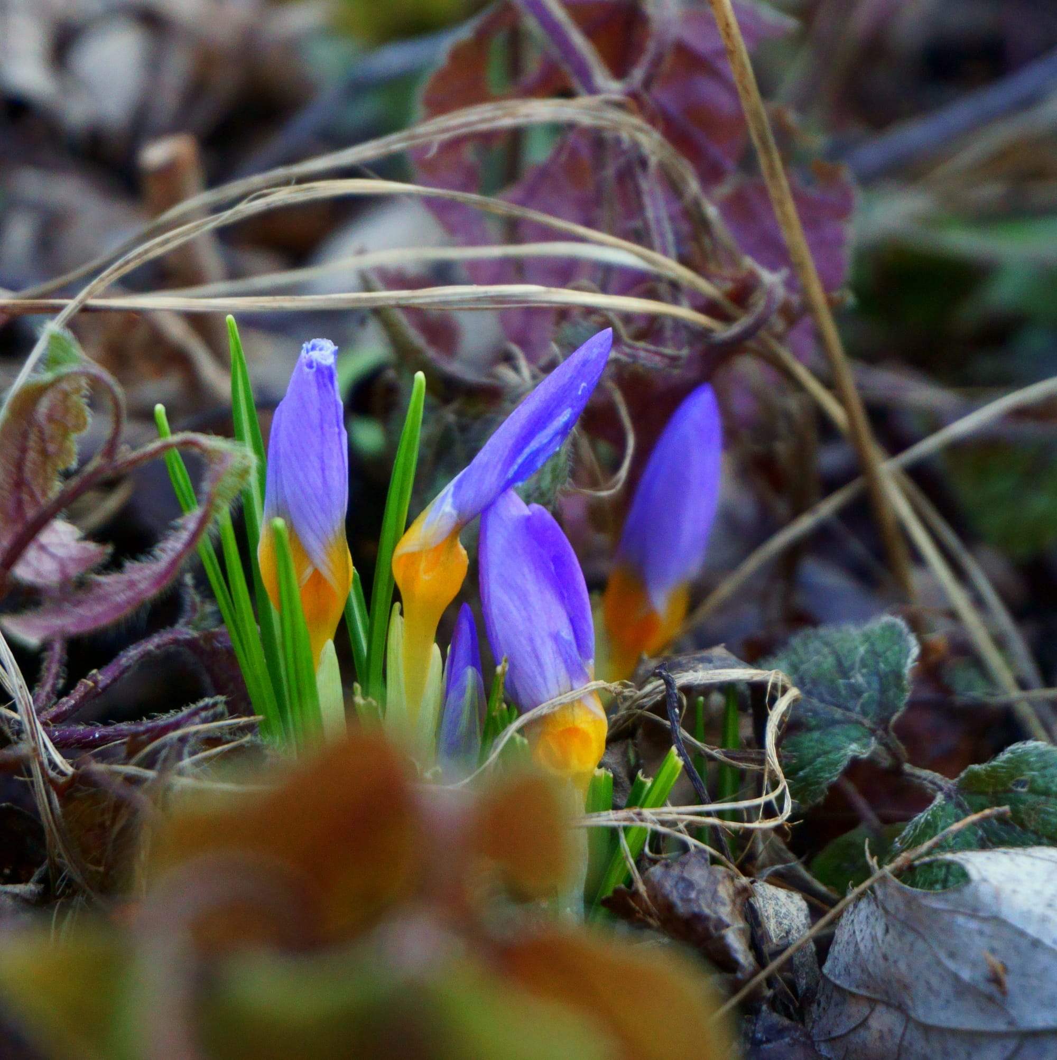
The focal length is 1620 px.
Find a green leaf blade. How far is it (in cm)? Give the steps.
Pixel: (392, 535)
Endpoints: (370, 696), (418, 372)
Size in pixels = sqrt((418 - 370)**2 + (696 - 372)**2) = 328 px
Actual size ~ 5.5 cm
Distance from the camera = focal length * actual size / size in pixels = 1620 * 5.5 / 328 = 27.2 cm
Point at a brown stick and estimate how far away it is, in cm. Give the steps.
Pixel: (852, 897)
Endpoints: (713, 1013), (1005, 806)
Size in pixels = sqrt((1005 - 713)**2 + (1013 - 806)**2) = 358 px
Actual size ~ 5.5 cm
Distance from the camera = focal length * actual size / size in pixels = 1620 * 5.5 / 358 = 24.9 cm
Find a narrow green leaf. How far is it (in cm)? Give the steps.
Pixel: (253, 507)
Endpoints: (234, 319), (282, 714)
Size in pixels = sqrt((282 - 234)**2 + (714 - 319)**2) = 398 px
Actual size ~ 6.7 cm
Distance from the camera = focal length * actual size / size in pixels = 1620 * 6.7 / 398 = 27.3 cm
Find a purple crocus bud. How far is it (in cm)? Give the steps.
Pixel: (475, 491)
Endpoints: (408, 707), (609, 328)
Size in pixels = sqrt((609 - 408)**2 + (707 - 328)**2) = 429 px
Actual size ~ 6.9 cm
Distance from the camera = focal length * actual size / size in pixels = 1620 * 6.9 / 429 = 26.1 cm
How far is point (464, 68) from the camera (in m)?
0.39
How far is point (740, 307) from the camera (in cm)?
34.0
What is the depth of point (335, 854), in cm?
19.8
